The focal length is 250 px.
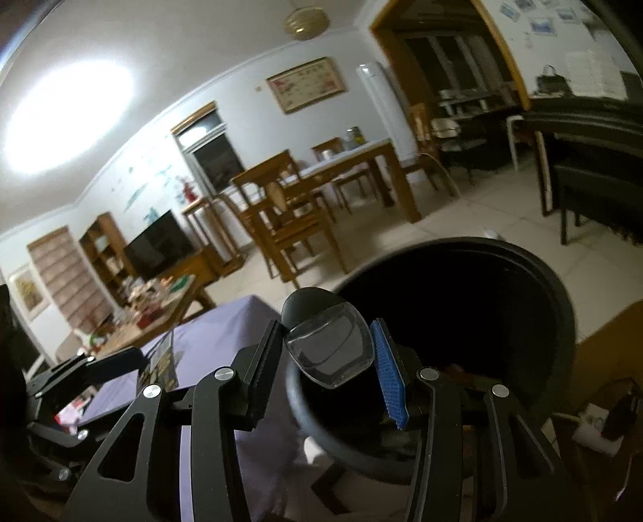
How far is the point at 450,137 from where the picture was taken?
2126mm

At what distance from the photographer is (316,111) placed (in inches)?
119.31

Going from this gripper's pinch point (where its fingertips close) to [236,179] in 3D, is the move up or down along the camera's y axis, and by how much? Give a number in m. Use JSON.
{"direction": "up", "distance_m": 0.605}

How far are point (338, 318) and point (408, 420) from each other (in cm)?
6.3

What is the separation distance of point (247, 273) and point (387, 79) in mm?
3180

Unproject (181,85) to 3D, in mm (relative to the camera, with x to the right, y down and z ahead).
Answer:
(-2024, -2596, 2382)

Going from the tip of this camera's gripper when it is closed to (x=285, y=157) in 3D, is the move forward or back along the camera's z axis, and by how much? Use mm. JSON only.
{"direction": "forward", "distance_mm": 1316}

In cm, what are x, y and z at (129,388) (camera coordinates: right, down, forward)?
(-38.4, 23.7, 33.6)

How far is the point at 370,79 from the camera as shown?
259.5 cm

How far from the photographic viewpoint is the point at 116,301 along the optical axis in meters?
3.08

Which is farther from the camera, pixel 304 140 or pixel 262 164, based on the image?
pixel 304 140

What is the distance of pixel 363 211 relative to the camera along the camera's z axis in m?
2.94

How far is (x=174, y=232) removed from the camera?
10.034 ft

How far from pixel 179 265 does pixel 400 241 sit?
294.7 cm

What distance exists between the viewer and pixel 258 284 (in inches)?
97.84

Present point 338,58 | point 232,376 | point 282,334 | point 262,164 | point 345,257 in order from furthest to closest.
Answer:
1. point 338,58
2. point 345,257
3. point 262,164
4. point 282,334
5. point 232,376

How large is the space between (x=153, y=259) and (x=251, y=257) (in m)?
1.59

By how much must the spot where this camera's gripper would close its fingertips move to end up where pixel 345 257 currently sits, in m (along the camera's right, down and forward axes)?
(0.184, -0.131, 2.012)

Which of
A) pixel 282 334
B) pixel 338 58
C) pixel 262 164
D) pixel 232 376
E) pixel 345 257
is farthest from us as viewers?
pixel 338 58

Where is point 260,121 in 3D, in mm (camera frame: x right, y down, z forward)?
(-896, -2062, 2999)

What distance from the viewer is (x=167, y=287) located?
2.00 metres

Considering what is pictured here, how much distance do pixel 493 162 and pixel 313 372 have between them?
10.459 feet

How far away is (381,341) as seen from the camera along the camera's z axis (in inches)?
4.38

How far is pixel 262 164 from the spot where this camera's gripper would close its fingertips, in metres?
1.53

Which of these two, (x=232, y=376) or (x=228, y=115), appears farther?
(x=228, y=115)

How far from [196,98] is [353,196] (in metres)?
2.85

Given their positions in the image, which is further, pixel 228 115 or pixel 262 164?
pixel 228 115
